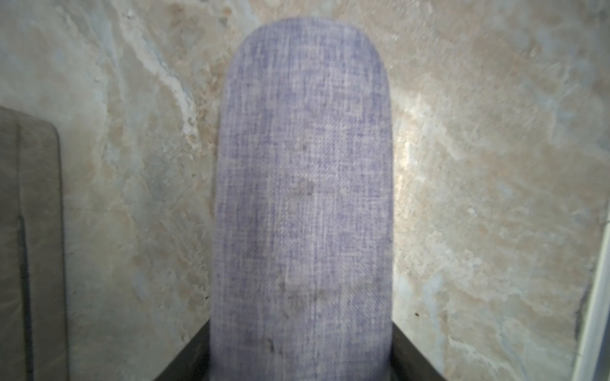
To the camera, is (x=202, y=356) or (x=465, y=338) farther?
(x=465, y=338)

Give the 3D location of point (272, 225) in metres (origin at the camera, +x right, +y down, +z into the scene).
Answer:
(-0.009, 0.009, 0.068)

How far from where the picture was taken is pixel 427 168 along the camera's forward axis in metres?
0.098

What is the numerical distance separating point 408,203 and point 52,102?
0.584ft

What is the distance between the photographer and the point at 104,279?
0.355ft

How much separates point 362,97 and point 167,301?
0.125m

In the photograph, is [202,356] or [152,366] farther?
[152,366]

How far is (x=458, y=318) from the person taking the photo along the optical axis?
0.331 feet

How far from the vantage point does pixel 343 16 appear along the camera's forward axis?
0.097 m

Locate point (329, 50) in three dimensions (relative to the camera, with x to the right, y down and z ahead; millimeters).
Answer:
(10, -47, 74)

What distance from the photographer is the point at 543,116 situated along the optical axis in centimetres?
9.5

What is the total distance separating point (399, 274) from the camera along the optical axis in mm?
101

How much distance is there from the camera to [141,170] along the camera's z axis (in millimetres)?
104

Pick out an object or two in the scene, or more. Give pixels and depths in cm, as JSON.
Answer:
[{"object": "lavender woven eyeglass case", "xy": [304, 197], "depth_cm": 6.8}]

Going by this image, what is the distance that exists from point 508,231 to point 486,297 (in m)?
0.031

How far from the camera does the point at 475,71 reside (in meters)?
0.095

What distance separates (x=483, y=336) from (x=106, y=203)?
19.2 cm

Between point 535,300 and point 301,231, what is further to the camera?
point 535,300
